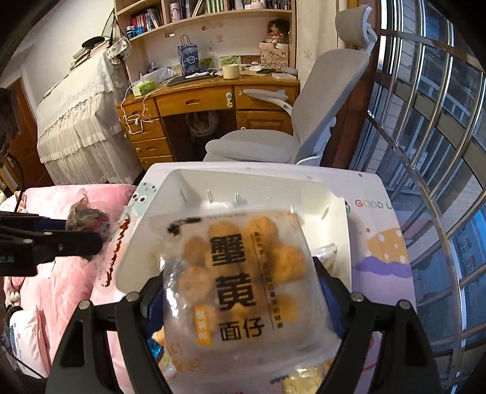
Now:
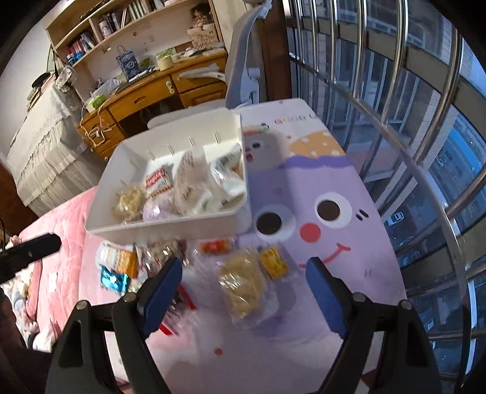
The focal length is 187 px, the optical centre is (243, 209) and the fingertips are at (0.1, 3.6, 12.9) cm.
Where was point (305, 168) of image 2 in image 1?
[376, 273]
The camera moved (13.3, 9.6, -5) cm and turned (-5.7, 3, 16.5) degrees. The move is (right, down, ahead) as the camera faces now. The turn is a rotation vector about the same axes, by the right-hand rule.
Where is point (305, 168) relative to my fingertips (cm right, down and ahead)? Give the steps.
Same point in image 1: (376, 273)
Lens distortion: too large to triangulate
Depth by eye ≈ 33.1 cm
Right of the camera ≈ 11.6 cm
Down from the camera ≈ -7.7 cm
From the fingertips = (right, down, depth) - fingertips = (11.6, -7.7, 33.1) - (0.1, 3.6, 12.9) = (11.5, -11.3, 20.2) cm
If I closed now, would that point be between the fingertips? no
